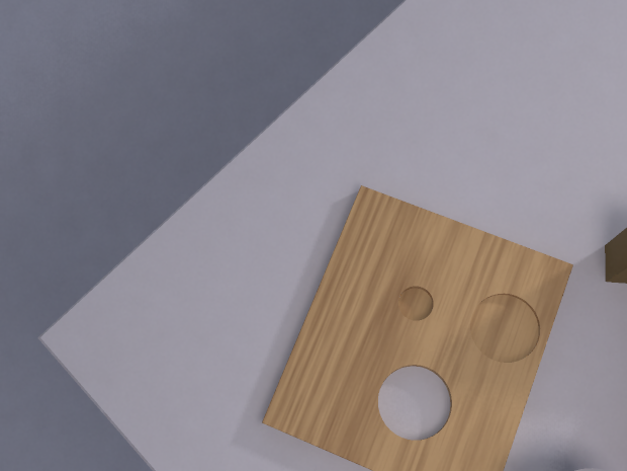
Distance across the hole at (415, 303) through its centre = 0.9 inches
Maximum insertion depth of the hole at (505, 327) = 0.2 inches
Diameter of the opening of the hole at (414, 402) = 1.9 inches
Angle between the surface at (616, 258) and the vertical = 0 deg
